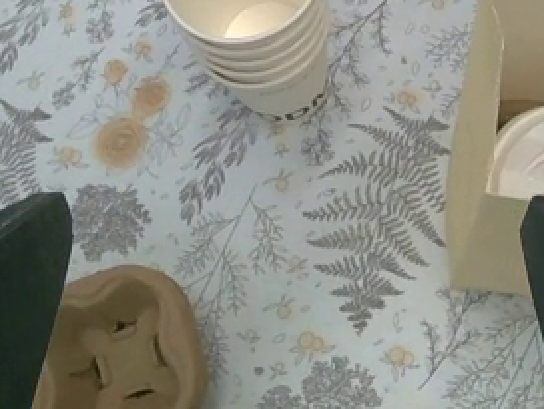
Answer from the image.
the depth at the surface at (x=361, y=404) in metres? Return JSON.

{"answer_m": 0.516}

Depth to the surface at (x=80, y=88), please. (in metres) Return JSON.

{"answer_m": 0.603}

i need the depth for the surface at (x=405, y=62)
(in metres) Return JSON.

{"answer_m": 0.561}

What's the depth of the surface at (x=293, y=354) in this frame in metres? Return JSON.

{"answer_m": 0.531}

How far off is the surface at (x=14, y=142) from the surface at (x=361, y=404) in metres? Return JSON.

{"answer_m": 0.320}

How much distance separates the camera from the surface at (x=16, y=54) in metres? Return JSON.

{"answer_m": 0.621}

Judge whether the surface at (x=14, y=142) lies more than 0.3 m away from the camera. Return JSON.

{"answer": true}

